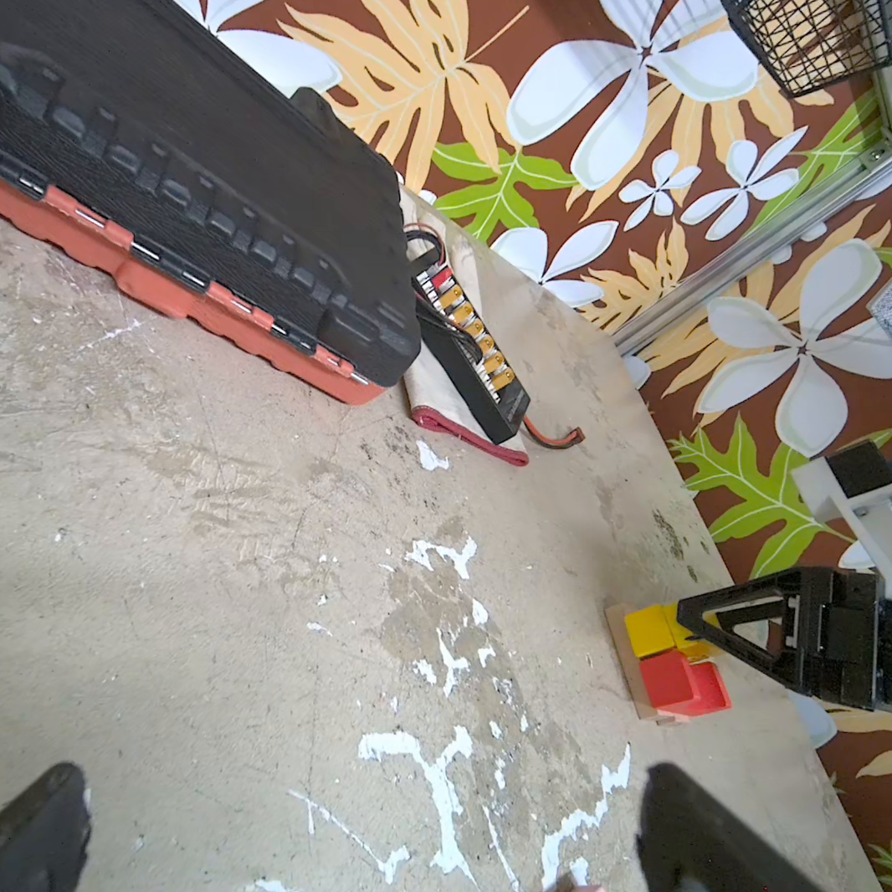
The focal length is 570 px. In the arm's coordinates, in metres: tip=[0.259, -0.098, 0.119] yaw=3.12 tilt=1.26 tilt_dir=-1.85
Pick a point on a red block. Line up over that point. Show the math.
Red block: at (681, 687)
Spot straight below the gripper: (111, 885)
Error right in the picture: about 0.329 m
Error up in the picture: about 0.120 m
Picture right, in the arm's axes = (cos(yaw), sin(yaw)) = (cos(3.12), sin(3.12)) = (-1.000, 0.022)
Picture up, in the arm's axes = (-sin(yaw), cos(yaw)) = (-0.022, -1.000)
Move = error right * picture right + error up * picture up = 0.329 * (-1.000, 0.022) + 0.120 * (-0.022, -1.000) = (-0.332, -0.113) m
Goal = tip + move = (0.259, -0.098) + (-0.332, -0.113) = (-0.073, -0.211) m
Length of the move = sqrt((-0.332)^2 + (-0.113)^2) = 0.351 m
Lined up to begin with (within 0.02 m)? 0.351 >= 0.02, so no
